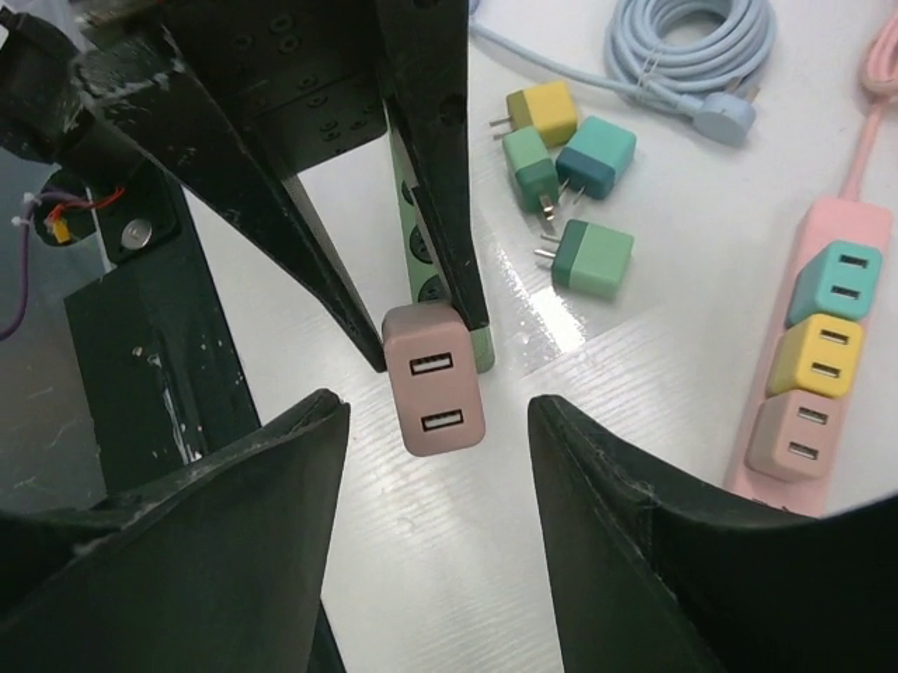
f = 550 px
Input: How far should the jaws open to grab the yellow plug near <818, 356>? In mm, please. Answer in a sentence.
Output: In reality, the yellow plug near <818, 356> is 38 millimeters wide.
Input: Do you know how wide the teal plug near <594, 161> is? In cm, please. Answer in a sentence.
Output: The breadth of the teal plug near <594, 161> is about 4.3 centimeters.
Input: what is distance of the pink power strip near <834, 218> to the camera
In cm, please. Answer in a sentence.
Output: The z-distance from the camera to the pink power strip near <834, 218> is 33.1 centimeters.
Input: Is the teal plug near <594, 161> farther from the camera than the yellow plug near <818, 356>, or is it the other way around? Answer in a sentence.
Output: Between the teal plug near <594, 161> and the yellow plug near <818, 356>, the more distant from the lens is the teal plug.
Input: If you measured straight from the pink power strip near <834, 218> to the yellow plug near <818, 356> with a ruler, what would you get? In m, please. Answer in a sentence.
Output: The straight-line distance between the pink power strip near <834, 218> and the yellow plug near <818, 356> is 0.114 meters.
